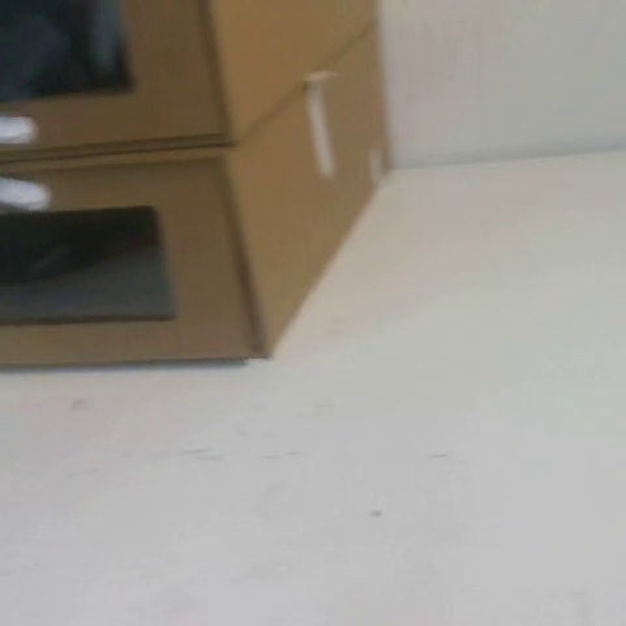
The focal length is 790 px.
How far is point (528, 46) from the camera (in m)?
0.732
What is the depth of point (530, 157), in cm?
77.8
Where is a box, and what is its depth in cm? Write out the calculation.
Pixel: (222, 235)
Edge pixels: (171, 151), (248, 357)
Size in the image = √((248 - 171)² + (357 - 151)²) = 220 px
True size ≈ 13.3 cm
Distance from the camera = focal length × true size / size in the image = 790 × 13.3 / 220 = 47.8 cm
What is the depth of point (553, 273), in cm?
55.0
